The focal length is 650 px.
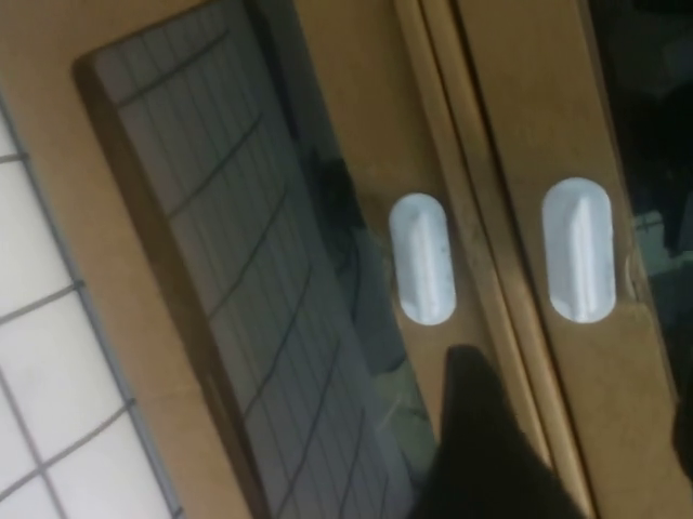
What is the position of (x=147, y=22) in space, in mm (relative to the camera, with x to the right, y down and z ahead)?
(-56, -73, 196)

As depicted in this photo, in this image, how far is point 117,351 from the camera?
0.232m

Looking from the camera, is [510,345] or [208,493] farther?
[208,493]

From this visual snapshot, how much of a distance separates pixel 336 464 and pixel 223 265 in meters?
0.079

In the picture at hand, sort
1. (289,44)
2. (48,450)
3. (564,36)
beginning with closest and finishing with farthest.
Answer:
1. (564,36)
2. (289,44)
3. (48,450)

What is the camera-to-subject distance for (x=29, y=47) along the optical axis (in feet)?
0.684

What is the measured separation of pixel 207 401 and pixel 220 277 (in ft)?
0.147

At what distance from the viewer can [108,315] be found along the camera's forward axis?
22.8 centimetres

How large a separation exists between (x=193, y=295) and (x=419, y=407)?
0.085 metres

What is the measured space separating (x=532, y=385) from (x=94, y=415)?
0.149 m

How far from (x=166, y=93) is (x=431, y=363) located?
4.64 inches

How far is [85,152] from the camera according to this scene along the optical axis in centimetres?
21.3

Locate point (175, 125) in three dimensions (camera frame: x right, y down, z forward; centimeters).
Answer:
(-5.1, -4.5, 20.8)

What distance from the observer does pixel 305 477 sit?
232 millimetres

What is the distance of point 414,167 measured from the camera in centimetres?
18.4

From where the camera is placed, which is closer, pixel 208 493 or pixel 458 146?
pixel 458 146

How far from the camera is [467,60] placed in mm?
170

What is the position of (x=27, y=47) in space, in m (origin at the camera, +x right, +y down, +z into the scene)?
(-0.098, -0.070, 0.209)

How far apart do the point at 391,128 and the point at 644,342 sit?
89 mm

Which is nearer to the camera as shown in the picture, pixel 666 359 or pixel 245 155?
pixel 666 359

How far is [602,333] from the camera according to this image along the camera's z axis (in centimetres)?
17.9

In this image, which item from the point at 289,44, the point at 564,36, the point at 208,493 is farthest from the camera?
the point at 208,493

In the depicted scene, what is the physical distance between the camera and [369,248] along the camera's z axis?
0.196m
